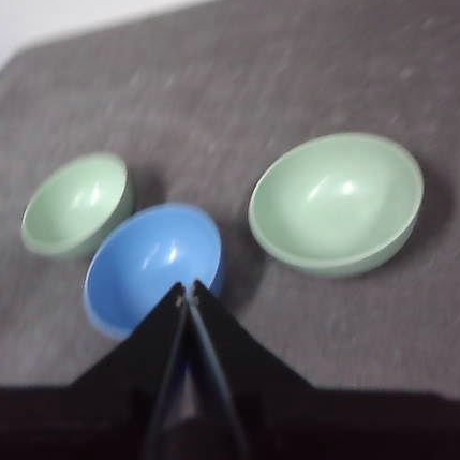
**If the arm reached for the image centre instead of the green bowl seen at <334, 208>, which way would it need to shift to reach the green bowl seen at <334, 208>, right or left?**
right

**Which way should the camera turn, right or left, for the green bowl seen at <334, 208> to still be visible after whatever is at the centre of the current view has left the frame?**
right

